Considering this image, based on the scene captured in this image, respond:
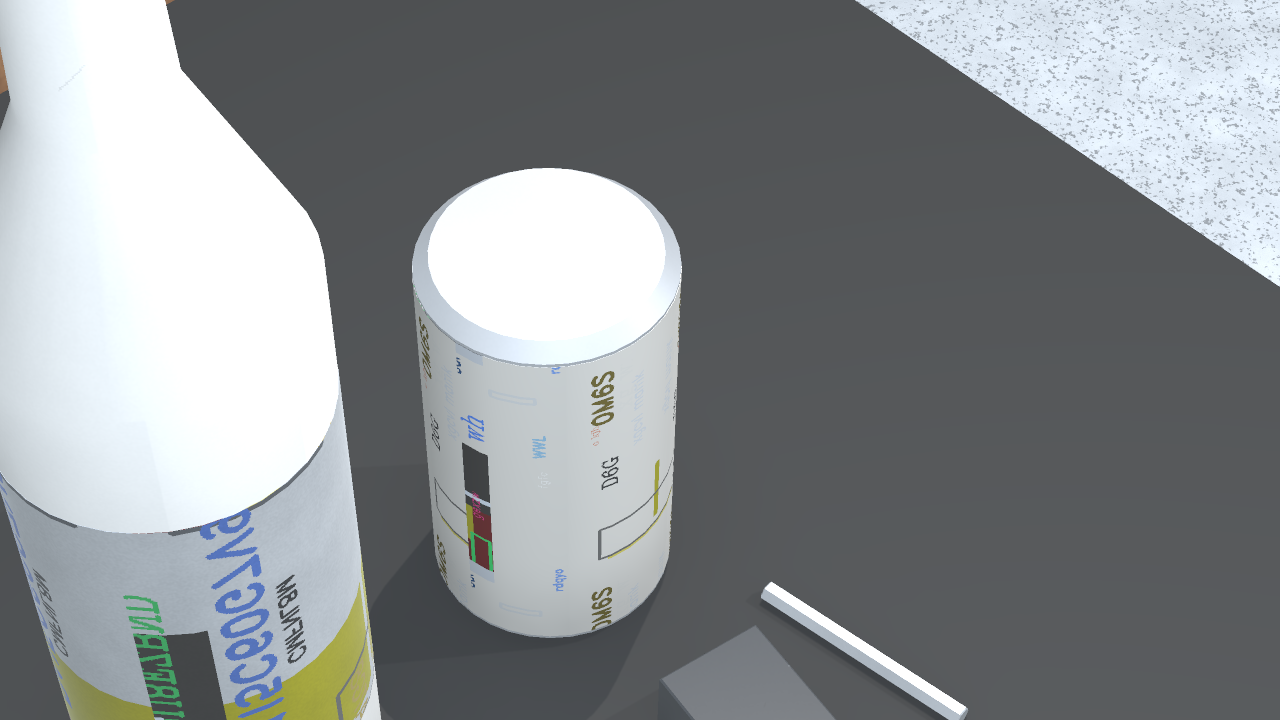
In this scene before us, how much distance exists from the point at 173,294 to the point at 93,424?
32 mm

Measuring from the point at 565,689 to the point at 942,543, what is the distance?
0.384 ft

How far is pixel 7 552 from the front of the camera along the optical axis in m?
0.669

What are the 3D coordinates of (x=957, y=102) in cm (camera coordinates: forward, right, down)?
(79.6, 10.6, -8.6)

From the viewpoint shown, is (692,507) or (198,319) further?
(692,507)

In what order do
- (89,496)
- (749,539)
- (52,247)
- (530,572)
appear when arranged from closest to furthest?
(52,247), (89,496), (530,572), (749,539)

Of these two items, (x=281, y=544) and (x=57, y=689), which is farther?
(x=57, y=689)

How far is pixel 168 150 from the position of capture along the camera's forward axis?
444mm

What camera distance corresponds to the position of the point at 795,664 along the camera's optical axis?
2.129 ft

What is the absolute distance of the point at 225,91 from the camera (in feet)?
2.606

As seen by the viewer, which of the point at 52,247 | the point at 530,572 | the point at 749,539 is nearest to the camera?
the point at 52,247

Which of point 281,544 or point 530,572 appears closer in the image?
point 281,544

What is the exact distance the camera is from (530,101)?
0.793 meters

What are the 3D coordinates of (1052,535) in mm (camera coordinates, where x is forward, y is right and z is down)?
(679, 118, 50)

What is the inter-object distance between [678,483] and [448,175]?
0.145m

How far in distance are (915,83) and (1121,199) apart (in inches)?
3.24

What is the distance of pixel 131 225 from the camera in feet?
1.458

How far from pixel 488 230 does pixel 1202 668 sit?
23.2 cm

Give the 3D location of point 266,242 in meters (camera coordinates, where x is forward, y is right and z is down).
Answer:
(0.468, -0.073, -0.023)

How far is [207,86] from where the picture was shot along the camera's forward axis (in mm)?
796

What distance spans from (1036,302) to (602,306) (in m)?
0.214

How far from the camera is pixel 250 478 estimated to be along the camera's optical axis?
0.488 m

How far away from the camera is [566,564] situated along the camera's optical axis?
62.3 centimetres
